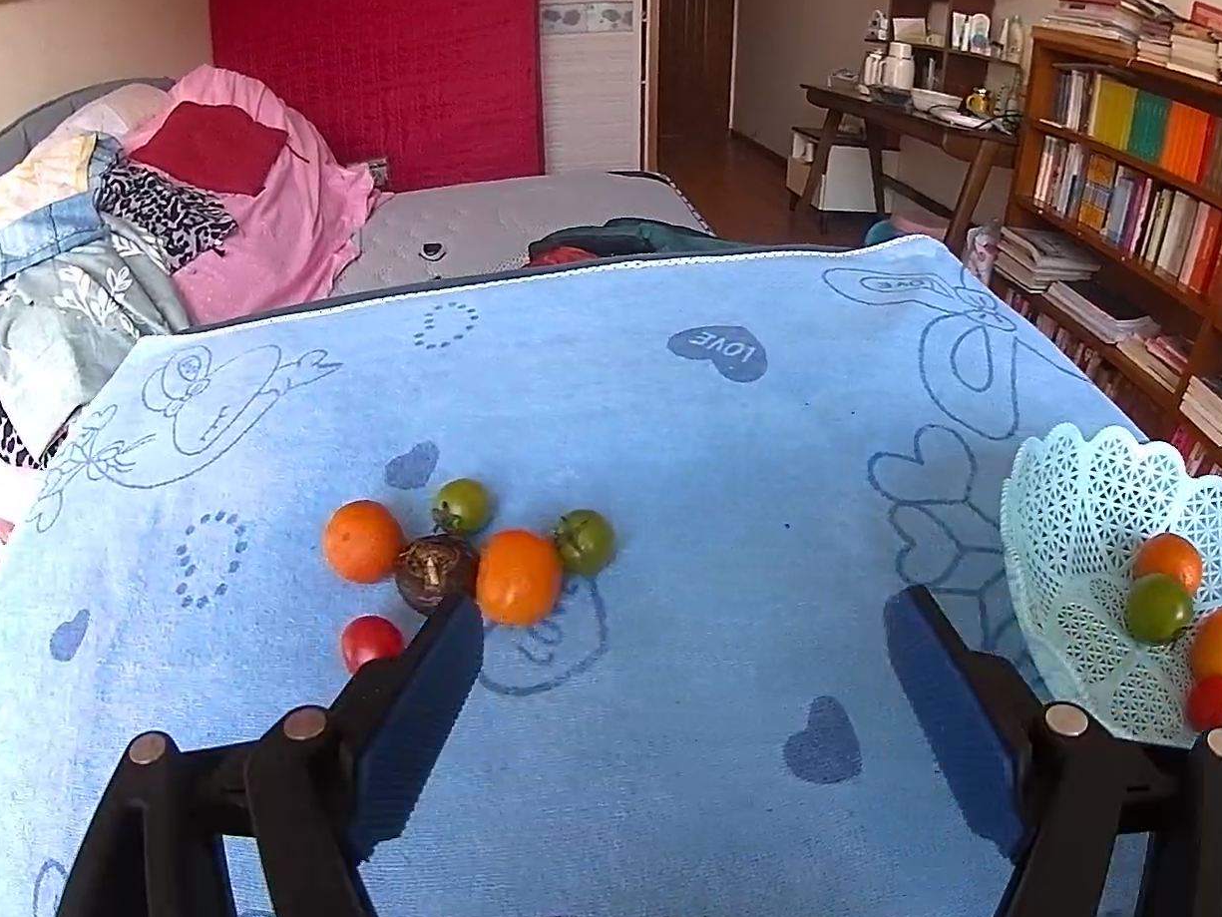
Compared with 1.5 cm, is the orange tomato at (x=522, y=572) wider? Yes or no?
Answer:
yes
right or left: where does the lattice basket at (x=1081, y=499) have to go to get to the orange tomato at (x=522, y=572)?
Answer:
left
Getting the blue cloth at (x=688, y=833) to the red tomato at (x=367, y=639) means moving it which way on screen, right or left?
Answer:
left
